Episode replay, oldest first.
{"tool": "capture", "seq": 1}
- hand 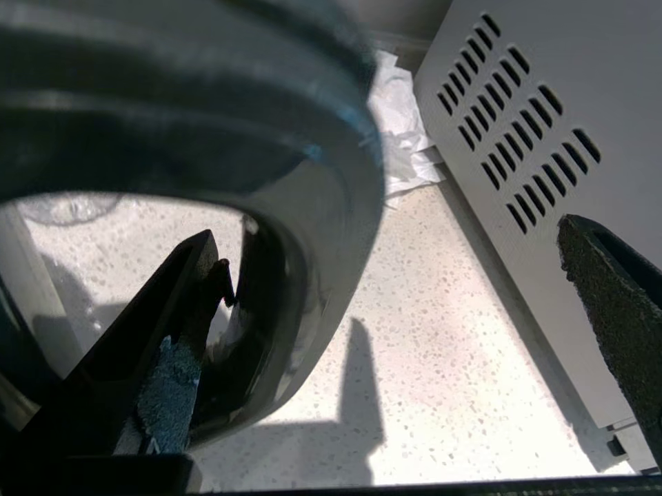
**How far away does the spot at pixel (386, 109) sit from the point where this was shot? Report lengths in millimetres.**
346

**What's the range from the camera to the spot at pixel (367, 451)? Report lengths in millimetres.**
230

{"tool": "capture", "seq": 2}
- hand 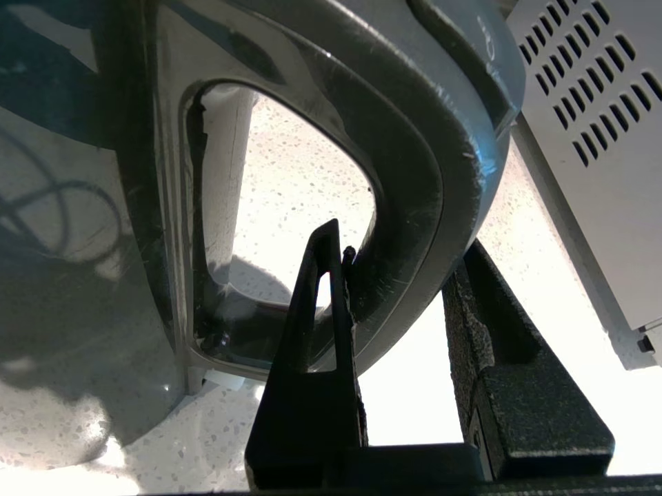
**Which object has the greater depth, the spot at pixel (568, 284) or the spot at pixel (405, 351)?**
spot at pixel (568, 284)

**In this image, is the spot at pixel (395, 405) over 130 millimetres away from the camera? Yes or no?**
yes

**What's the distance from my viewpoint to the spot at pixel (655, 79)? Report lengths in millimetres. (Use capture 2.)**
274

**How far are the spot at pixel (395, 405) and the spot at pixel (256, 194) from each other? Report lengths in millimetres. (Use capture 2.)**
160

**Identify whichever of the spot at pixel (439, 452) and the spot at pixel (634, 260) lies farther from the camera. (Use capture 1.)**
spot at pixel (439, 452)

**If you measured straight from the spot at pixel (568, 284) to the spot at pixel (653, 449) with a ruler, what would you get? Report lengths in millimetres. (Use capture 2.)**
126

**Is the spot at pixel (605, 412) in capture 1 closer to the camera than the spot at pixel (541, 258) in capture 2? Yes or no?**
yes

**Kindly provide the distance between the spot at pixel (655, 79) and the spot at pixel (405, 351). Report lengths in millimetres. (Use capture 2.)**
240

